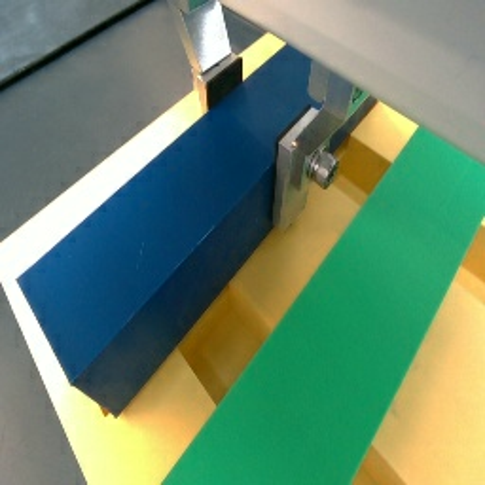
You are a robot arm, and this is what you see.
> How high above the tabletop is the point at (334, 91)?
Its height is 10.1 cm.
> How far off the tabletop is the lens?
The camera is at 17.2 cm.
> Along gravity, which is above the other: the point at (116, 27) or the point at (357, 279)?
It's the point at (357, 279).
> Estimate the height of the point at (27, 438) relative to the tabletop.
Its height is 0.0 cm.
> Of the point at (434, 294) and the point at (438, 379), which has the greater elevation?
It's the point at (434, 294).
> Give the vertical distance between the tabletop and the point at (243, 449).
It's 7.9 cm up.
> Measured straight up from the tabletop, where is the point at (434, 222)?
It's 7.9 cm up.
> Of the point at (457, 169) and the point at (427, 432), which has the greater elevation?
The point at (457, 169) is higher.
